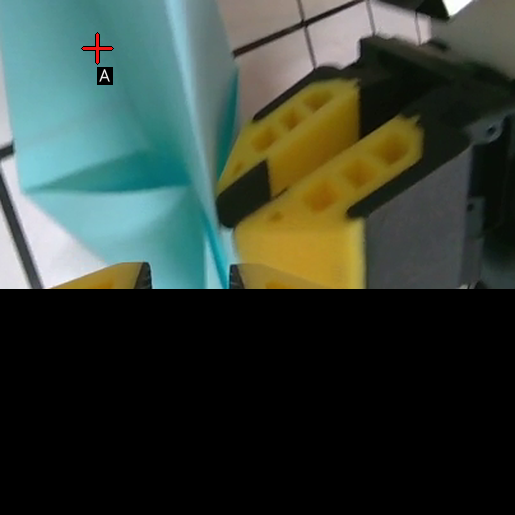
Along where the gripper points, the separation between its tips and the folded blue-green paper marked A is 0.097m.
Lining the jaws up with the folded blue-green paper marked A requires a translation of 0.032m to the left and 0.011m up.
